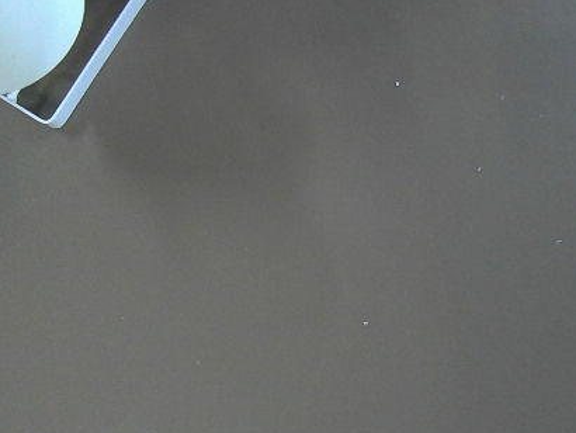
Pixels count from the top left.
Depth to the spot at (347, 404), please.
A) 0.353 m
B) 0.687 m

A)

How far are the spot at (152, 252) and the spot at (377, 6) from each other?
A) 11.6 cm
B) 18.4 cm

B)

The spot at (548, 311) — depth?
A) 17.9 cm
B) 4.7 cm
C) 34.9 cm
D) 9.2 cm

C)

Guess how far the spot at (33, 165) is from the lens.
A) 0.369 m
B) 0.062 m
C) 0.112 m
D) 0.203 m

A)

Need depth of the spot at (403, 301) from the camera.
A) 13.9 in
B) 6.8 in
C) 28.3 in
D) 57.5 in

A)

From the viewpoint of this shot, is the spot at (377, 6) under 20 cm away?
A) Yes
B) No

B)

